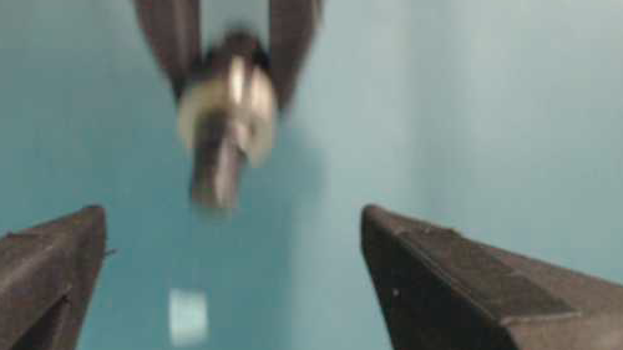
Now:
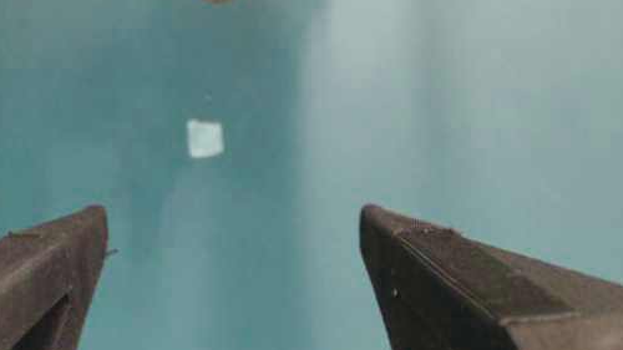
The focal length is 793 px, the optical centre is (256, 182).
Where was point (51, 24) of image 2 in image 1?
[22, 178]
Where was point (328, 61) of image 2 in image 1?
[327, 232]
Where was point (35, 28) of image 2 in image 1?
[3, 182]
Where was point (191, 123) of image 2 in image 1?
[172, 299]
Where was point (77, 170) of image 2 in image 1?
hidden
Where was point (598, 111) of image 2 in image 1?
hidden
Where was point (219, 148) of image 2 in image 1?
[203, 329]
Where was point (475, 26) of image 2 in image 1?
[488, 199]
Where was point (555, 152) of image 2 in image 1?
hidden
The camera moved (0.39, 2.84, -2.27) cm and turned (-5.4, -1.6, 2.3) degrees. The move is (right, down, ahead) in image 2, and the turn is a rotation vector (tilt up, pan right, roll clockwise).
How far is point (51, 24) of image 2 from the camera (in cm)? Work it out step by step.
In image 1: (22, 178)
Lens distortion: small
With the camera's turn undone = (22, 178) rotated by (5.4, 1.6, -2.3) degrees = (43, 112)
Parallax in y = 112 - 24 = 88 px
Pixels from centre = 112 - 182 = -70 px
Depth = (focal length × move down - pixels from centre × move ahead) / parallax = (793 × 2.84 - (-70) × (-2.27)) / 88 = (2252.12 - 158.9) / 88 = 2093.22 / 88 = 23.8 cm
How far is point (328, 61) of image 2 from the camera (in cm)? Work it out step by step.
In image 1: (327, 232)
Lens distortion: small
With the camera's turn undone = (327, 232) rotated by (5.4, 1.6, -2.3) degrees = (350, 154)
Parallax in y = 154 - 61 = 93 px
Pixels from centre = 154 - 182 = -28 px
Depth = (focal length × move down - pixels from centre × move ahead) / parallax = (793 × 2.84 - (-28) × (-2.27)) / 93 = (2252.12 - 63.56) / 93 = 2188.56 / 93 = 23.5 cm
